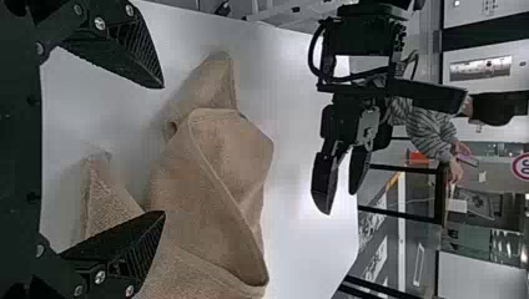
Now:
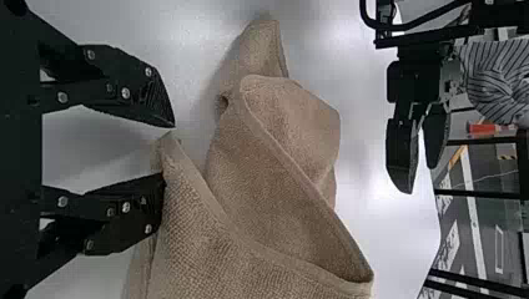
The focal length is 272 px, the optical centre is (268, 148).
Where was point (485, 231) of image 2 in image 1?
[410, 247]
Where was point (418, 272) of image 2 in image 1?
[333, 280]
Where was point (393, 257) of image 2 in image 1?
[312, 266]
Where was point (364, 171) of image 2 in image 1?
[295, 191]
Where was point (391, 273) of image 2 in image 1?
[307, 280]
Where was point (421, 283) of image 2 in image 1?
[334, 290]
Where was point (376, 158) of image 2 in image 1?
[307, 180]
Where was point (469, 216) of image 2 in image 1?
[398, 233]
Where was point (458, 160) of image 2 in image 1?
[395, 182]
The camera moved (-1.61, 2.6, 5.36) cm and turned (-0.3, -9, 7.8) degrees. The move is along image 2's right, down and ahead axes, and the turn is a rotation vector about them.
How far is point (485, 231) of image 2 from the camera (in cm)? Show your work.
In image 1: (410, 247)
Lens distortion: small
With the camera's turn undone = (410, 247) rotated by (0.3, 9, -7.8) degrees = (483, 231)
Disparity in x = 483 - 485 = -2 px, too small to triangulate
Depth by eye ≈ 553.1 cm
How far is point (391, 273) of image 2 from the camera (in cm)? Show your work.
In image 1: (307, 280)
Lens distortion: small
With the camera's turn undone = (307, 280) rotated by (0.3, 9, -7.8) degrees = (370, 274)
Disparity in x = 370 - 391 = -21 px
Pixels from centre = 370 - 268 = 102 px
Depth = (focal length × move right - pixels from centre × move ahead) / disparity = (272 × (-1.61) - 102 × 5.36) / (-21) = (-437.92 - 546.72) / (-21) = -984.64 / (-21) = 46.9 cm
